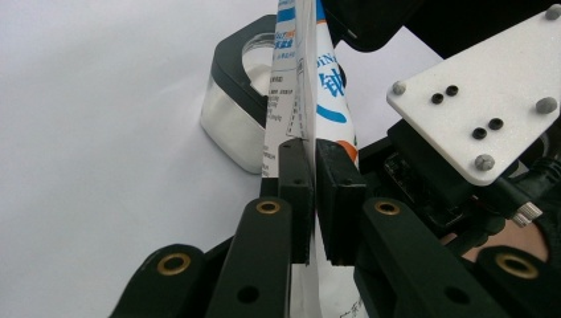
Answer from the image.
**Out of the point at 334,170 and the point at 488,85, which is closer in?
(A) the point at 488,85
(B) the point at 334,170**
(B)

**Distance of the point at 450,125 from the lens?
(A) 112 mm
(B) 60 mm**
(A)

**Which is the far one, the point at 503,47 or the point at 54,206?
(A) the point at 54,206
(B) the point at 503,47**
(A)

